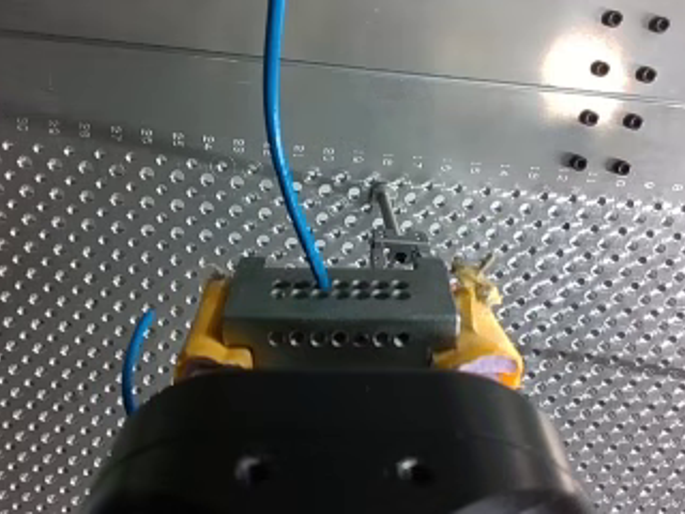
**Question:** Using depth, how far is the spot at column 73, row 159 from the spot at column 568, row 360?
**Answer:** About 418 mm.

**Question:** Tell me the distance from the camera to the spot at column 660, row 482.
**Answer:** 585 mm from the camera.

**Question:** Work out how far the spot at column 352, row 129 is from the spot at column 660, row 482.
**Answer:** Straight line: 429 mm.

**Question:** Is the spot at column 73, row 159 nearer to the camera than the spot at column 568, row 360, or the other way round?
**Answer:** The spot at column 73, row 159, it seems.

